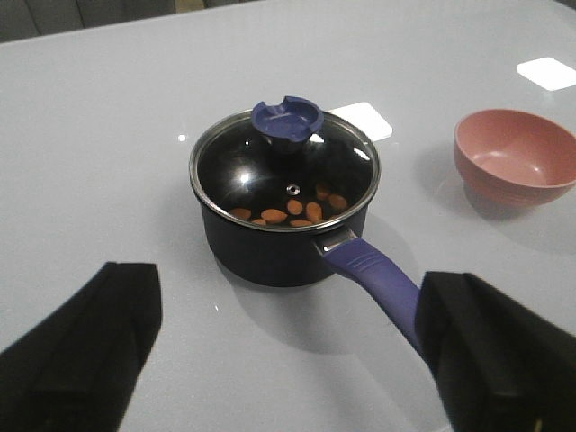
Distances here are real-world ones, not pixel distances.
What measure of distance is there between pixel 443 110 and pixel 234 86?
30.1cm

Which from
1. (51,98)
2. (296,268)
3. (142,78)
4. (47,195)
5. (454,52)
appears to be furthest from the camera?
(454,52)

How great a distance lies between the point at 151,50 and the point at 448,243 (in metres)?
0.555

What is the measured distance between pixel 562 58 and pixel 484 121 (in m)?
0.351

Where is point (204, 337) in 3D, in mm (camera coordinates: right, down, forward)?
(-72, 121, 377)

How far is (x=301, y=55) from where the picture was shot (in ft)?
2.380

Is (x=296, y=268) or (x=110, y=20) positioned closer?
(x=296, y=268)

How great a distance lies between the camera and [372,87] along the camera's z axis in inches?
25.91

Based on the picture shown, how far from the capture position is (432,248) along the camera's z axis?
442 millimetres

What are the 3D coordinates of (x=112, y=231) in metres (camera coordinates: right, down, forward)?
(-0.182, 0.037, 0.456)

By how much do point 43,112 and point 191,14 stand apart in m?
0.348

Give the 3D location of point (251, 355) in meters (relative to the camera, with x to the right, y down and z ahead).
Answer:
(-0.031, 0.132, 0.367)

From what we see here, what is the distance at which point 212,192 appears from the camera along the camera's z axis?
0.374 meters

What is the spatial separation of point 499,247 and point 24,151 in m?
0.553

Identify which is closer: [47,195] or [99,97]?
[47,195]

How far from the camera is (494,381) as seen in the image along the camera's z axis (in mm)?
75

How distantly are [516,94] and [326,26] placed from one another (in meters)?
0.342

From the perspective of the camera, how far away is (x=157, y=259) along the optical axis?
1.414 ft

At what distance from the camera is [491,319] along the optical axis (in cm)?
8.7

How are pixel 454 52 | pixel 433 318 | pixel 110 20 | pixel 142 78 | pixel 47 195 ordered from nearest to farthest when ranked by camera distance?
pixel 433 318, pixel 47 195, pixel 142 78, pixel 454 52, pixel 110 20

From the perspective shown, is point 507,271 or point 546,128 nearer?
point 507,271

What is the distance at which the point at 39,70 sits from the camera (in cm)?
67.5

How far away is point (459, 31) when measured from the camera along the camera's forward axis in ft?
2.593
